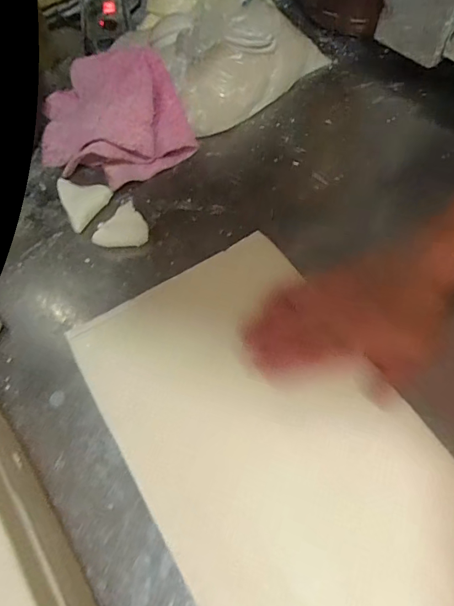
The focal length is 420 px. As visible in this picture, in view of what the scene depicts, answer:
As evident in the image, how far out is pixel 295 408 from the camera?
311mm

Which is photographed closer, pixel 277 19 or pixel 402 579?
pixel 402 579

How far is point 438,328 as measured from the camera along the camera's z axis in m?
0.308

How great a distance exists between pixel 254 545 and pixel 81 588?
0.115 m

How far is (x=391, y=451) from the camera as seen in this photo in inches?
11.62

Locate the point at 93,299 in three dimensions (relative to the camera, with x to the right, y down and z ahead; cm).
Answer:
(-12.2, -0.3, 38.5)

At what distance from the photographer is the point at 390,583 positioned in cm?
26.5

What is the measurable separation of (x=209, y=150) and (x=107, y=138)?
10.6cm

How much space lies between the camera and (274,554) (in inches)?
10.91

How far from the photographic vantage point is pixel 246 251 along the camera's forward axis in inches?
14.49

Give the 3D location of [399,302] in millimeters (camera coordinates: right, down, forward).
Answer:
(126, 0, 306)

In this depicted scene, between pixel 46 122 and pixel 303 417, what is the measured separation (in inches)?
16.31

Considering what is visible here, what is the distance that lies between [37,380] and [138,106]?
278 millimetres

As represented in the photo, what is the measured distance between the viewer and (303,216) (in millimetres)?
398

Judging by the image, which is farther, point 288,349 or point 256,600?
point 288,349

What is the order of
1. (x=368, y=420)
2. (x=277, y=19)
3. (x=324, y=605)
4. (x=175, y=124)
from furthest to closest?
1. (x=277, y=19)
2. (x=175, y=124)
3. (x=368, y=420)
4. (x=324, y=605)

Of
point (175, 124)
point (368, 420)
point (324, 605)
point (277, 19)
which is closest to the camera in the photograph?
point (324, 605)

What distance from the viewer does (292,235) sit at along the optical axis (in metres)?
0.381

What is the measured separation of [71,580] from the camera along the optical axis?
0.889ft

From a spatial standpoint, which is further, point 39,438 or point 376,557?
point 39,438

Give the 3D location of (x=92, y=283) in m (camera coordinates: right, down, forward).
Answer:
(-0.124, -0.018, 0.390)

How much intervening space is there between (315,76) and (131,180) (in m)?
0.251

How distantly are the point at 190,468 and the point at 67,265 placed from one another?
218 millimetres
